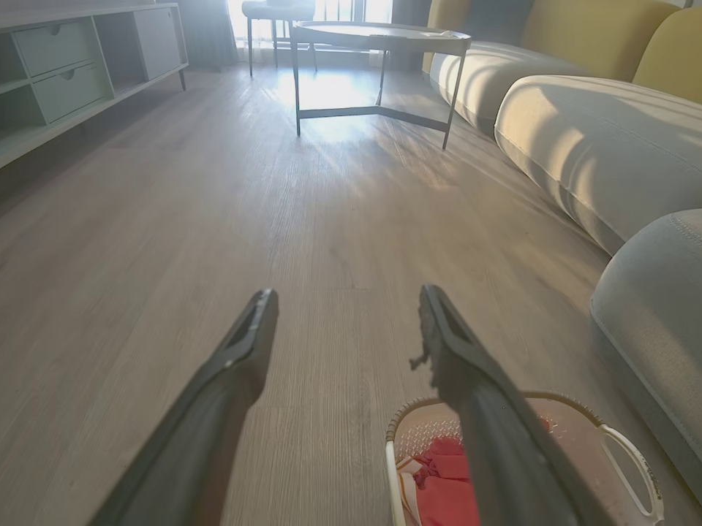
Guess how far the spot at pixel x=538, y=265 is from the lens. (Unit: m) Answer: Maybe 0.99 meters.
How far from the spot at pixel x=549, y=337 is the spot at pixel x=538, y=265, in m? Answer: 0.28 meters or so.
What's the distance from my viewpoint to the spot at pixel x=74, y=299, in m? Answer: 0.83 meters.
